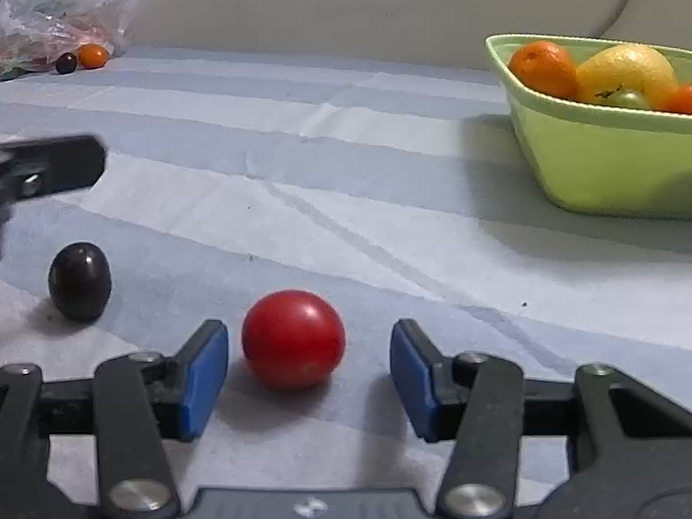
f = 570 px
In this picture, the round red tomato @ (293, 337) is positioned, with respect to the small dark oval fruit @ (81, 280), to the right.
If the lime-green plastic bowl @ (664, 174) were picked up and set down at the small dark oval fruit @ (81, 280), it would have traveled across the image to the left.
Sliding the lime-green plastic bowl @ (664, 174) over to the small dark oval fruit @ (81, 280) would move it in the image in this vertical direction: down.
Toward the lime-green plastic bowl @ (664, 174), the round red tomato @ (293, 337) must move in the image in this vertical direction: up.
